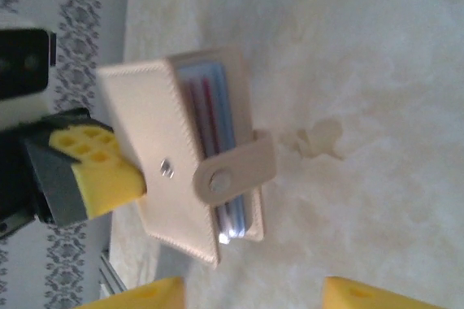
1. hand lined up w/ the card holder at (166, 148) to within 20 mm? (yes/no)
No
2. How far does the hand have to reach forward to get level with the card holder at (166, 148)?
7.3 cm
